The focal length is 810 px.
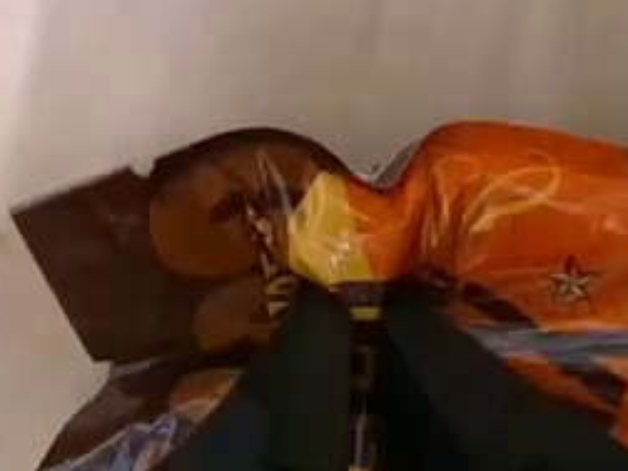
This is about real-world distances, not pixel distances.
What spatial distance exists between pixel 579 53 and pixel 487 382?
59mm

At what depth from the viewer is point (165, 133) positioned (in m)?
0.116

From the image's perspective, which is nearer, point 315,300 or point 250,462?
point 250,462

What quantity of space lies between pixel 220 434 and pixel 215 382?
4.6cm

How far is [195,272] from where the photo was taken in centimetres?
11.2

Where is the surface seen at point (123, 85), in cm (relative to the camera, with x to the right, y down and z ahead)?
(-2.8, -2.2, 11.5)

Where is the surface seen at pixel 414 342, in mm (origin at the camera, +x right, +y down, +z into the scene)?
(11, 11, 88)

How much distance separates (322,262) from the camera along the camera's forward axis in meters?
0.102

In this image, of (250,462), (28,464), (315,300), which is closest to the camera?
(250,462)

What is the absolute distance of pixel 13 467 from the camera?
127mm

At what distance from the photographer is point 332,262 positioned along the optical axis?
0.335ft

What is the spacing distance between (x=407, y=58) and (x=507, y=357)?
0.044 m

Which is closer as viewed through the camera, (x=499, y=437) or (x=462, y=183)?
(x=499, y=437)

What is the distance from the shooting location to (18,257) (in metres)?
0.120

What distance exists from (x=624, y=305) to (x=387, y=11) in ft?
0.167

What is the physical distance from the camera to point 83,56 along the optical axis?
0.114 m

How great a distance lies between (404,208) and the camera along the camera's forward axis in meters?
0.103

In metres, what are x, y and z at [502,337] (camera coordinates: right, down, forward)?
(0.024, 0.013, 0.107)

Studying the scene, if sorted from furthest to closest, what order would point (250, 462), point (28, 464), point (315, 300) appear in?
point (28, 464), point (315, 300), point (250, 462)

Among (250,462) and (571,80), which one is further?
(571,80)

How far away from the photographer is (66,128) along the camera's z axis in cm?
11.6

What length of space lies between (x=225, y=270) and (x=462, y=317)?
0.032m
